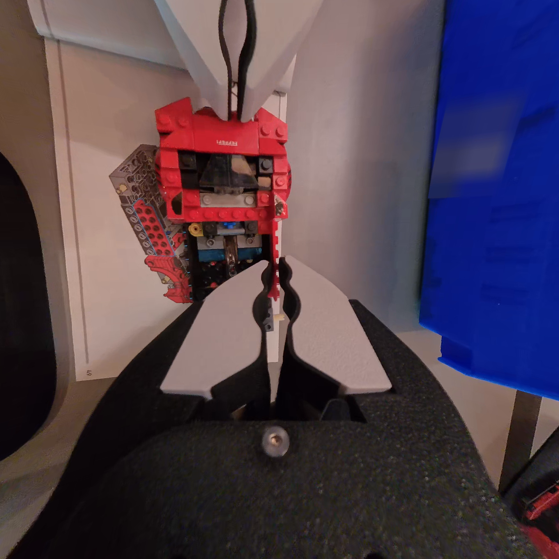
Relative to the camera, is pixel [157, 111] nearer than pixel [388, 146]?
Options: No | Yes
Yes
I wonder if pixel [172, 535] is further away from the camera than pixel [252, 235].
Options: No | Yes
No
What distance separates pixel [73, 389] from the camera?
Options: 22.0 centimetres | 14.5 centimetres | 9.6 centimetres
14.5 centimetres
How far off is pixel [198, 208] from whoever took this picture?
Options: 19.1 centimetres | 13.2 centimetres
13.2 centimetres
